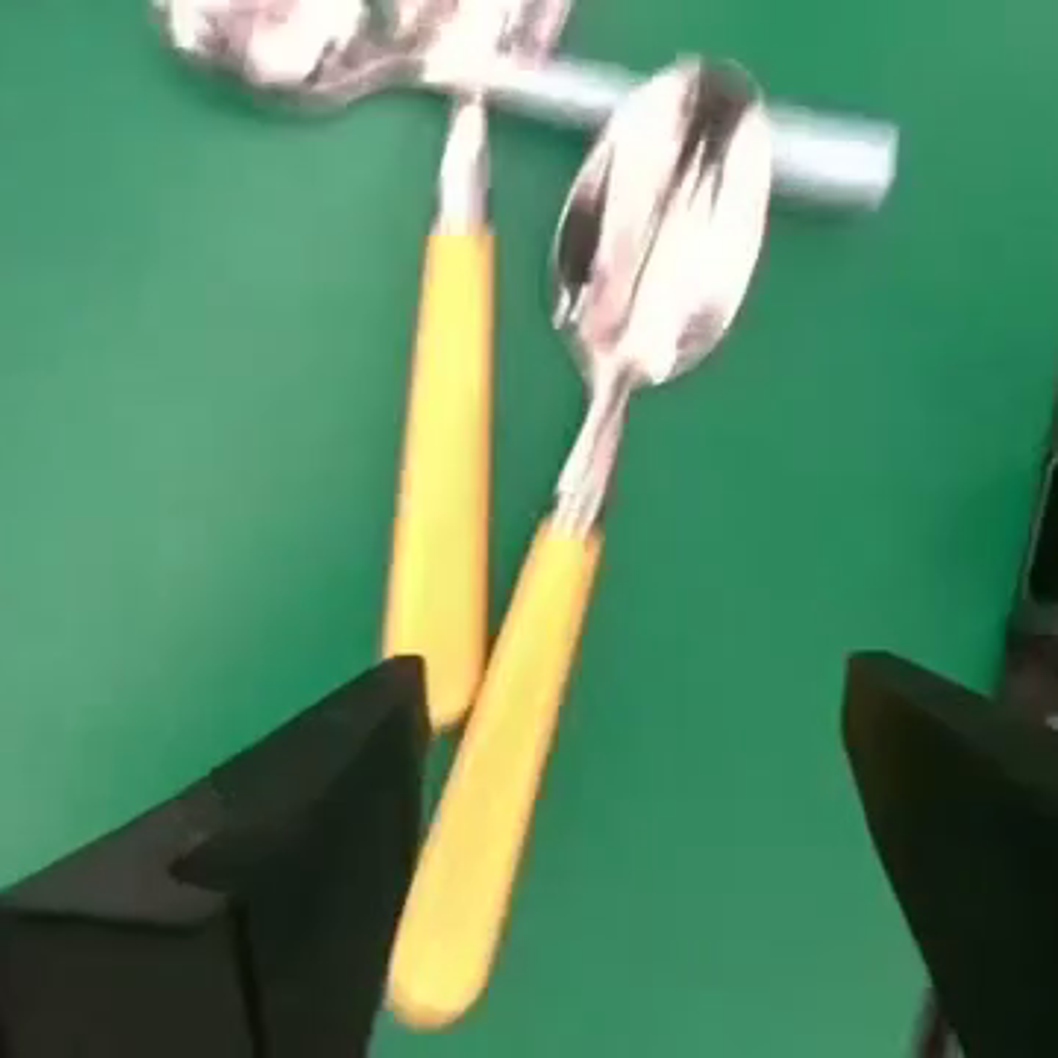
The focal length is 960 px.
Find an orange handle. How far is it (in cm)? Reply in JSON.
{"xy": [465, 865], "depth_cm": 18.0}
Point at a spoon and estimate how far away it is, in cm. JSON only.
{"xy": [668, 195], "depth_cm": 19.2}
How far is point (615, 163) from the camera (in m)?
0.19
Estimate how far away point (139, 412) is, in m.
0.18
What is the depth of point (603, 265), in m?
0.19
